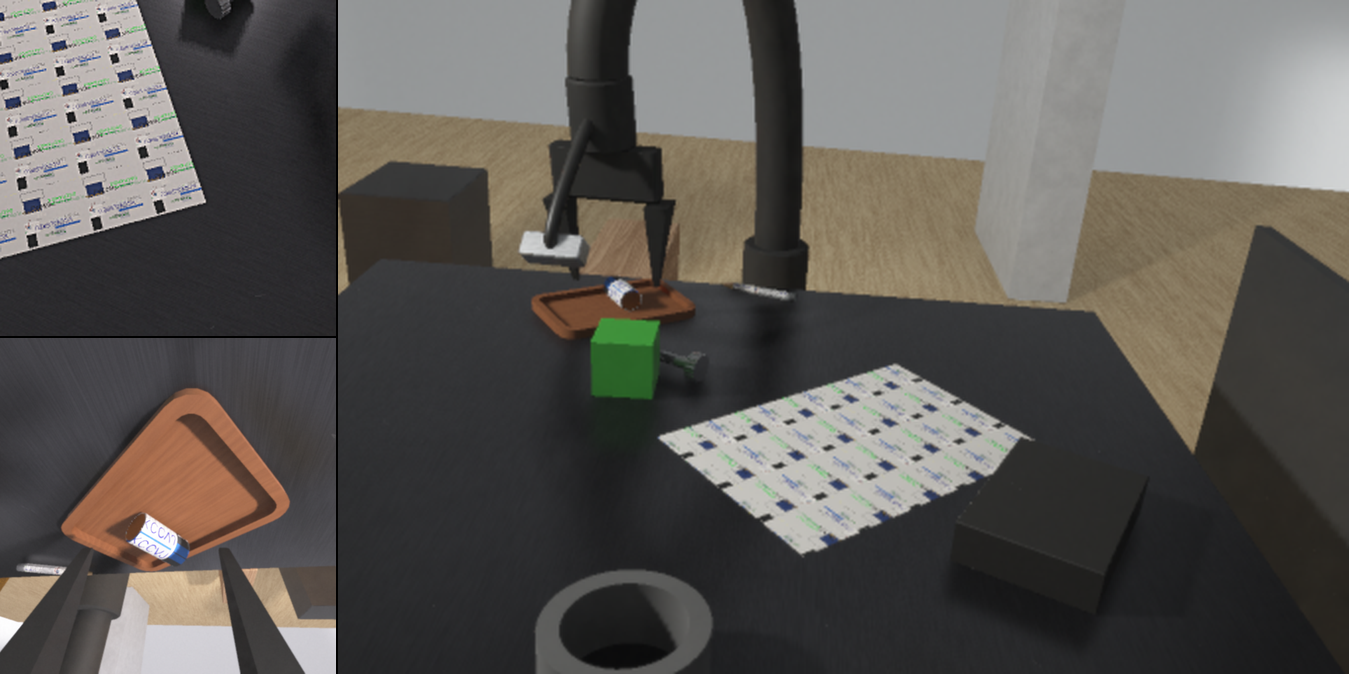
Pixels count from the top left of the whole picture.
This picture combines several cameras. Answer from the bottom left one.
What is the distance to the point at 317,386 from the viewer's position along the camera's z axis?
0.269 feet

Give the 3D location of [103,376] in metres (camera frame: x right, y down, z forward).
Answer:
(-0.030, -0.061, 0.086)

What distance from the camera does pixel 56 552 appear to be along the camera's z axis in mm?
213

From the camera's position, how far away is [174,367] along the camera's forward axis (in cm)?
8.1

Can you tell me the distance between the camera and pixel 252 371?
0.08m

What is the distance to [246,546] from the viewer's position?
179 mm

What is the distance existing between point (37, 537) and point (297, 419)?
0.24 meters

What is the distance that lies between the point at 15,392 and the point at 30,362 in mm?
20

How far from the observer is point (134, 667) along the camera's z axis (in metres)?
2.16

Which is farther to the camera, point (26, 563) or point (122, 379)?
point (26, 563)

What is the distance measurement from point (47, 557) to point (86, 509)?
0.13 meters

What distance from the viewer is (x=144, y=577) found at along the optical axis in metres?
2.12

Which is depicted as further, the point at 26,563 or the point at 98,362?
the point at 26,563

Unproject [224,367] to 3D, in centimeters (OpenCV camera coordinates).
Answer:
(2.5, -6.1, 8.0)

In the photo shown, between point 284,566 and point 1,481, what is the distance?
0.28 m

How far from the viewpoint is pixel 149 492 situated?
13.2 centimetres

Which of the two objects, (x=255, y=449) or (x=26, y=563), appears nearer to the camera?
(x=255, y=449)
